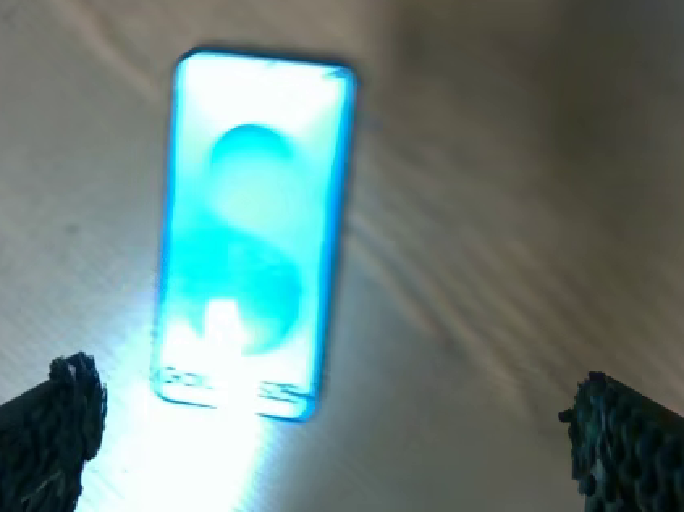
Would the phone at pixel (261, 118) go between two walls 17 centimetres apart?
yep
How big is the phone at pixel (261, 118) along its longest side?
15.7 centimetres
